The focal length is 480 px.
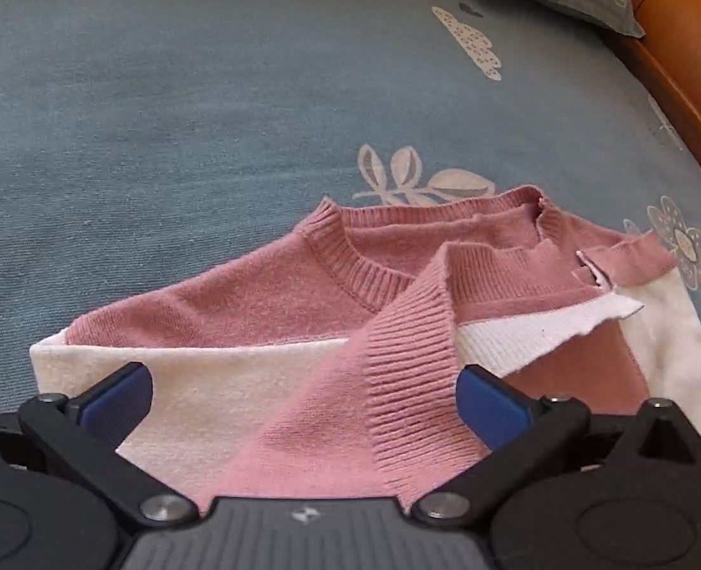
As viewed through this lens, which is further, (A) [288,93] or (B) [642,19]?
(B) [642,19]

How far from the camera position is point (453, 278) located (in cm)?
25.4

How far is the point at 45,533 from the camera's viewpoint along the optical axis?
4.7cm

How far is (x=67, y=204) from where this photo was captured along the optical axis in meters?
0.208

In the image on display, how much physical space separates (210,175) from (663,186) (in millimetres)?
588

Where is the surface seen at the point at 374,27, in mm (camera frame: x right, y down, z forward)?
(28, -249, 414)

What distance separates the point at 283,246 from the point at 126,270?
7.9 centimetres

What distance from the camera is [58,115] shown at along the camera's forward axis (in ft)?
0.749

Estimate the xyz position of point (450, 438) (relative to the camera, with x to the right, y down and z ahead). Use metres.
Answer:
(0.042, 0.064, 0.188)

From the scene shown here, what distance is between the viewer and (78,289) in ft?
0.632

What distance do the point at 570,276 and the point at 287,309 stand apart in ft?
0.682

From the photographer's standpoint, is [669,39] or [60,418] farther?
[669,39]

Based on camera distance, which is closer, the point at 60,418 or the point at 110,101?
the point at 60,418

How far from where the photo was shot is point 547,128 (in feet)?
1.472

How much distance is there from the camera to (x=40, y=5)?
0.867ft

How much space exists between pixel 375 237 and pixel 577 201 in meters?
0.241

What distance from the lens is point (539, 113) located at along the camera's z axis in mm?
459
